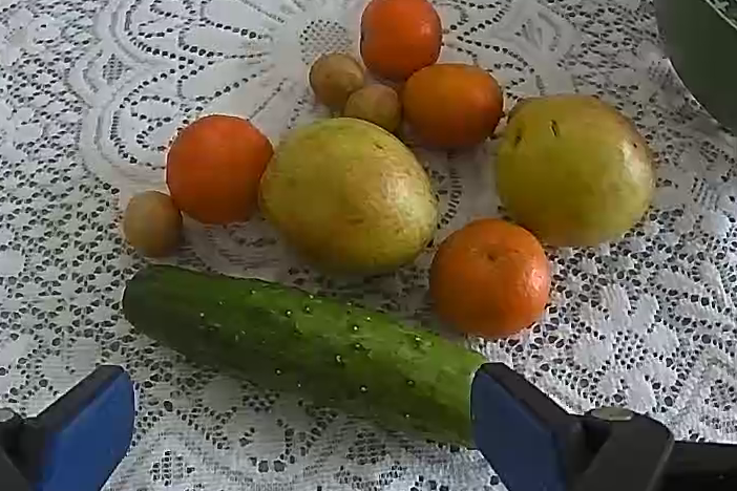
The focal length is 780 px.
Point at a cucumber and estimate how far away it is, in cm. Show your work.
Position in the image: (340, 356)
Edges: (290, 394), (320, 296)
Size in the image = √((320 − 290)² + (394 − 296)²) = 102 px
True size ≈ 3.7 cm
Distance = focal length × true size / size in the image = 780 × 3.7 / 102 = 28.3 cm
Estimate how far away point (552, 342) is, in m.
0.306
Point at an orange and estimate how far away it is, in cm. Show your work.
Position in the image: (492, 280)
Edges: (429, 278), (550, 278)
Size in the image = 550 − 429 = 121 px
True size ≈ 4.7 cm
Distance = focal length × true size / size in the image = 780 × 4.7 / 121 = 30.3 cm
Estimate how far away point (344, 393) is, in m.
0.271
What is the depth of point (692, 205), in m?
0.335
